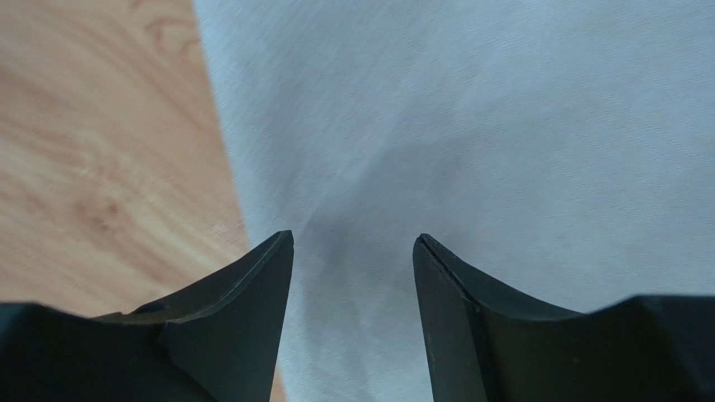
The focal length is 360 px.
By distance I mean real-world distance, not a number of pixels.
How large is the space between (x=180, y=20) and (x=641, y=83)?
210 millimetres

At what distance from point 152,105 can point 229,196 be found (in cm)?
5.9

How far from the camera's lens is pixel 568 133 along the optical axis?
0.158 metres

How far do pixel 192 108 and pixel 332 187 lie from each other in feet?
0.259

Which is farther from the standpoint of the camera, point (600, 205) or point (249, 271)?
point (600, 205)

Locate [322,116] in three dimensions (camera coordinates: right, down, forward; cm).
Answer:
(-1.5, -3.9, 16.9)

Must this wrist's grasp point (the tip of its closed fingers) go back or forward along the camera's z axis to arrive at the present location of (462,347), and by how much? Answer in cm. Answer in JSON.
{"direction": "back", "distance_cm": 7.0}

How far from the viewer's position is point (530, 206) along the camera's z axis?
6.47 inches

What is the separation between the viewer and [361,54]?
16.4 centimetres

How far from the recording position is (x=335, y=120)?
6.65 inches

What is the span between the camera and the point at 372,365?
0.184 meters

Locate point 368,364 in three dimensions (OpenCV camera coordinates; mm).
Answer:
(8, 84, 184)

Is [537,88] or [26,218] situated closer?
[537,88]

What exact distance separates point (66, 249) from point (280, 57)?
156 millimetres

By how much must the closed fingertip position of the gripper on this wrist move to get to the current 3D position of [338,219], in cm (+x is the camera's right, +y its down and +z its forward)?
(-0.6, -0.8, 2.6)

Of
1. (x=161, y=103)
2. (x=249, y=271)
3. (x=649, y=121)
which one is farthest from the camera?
(x=161, y=103)

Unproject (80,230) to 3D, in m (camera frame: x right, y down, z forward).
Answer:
(-0.146, 0.016, 0.192)

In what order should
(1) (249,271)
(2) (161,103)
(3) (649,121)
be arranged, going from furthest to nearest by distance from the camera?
(2) (161,103) > (3) (649,121) > (1) (249,271)

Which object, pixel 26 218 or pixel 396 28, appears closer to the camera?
pixel 396 28

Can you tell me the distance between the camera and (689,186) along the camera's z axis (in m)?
0.156

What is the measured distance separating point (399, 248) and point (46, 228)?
0.190 m

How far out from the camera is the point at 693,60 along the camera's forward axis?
149mm

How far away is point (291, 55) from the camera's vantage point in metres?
0.167

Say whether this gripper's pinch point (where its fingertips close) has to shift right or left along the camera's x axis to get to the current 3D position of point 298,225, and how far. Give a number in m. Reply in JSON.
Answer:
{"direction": "left", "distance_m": 0.026}

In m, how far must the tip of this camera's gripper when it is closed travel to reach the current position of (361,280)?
0.037

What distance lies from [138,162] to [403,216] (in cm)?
13.7

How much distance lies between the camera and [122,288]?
0.194m
